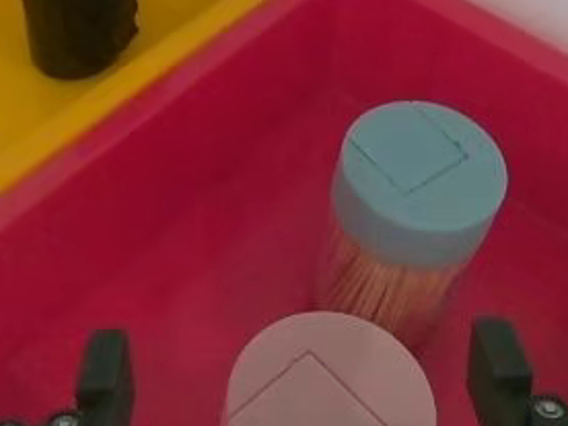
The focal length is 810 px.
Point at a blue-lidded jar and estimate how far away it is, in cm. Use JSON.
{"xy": [420, 184], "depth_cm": 22.8}
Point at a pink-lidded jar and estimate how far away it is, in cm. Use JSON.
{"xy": [324, 414], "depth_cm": 18.3}
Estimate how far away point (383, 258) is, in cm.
23.3
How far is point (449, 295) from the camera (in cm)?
26.3
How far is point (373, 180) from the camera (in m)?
0.23
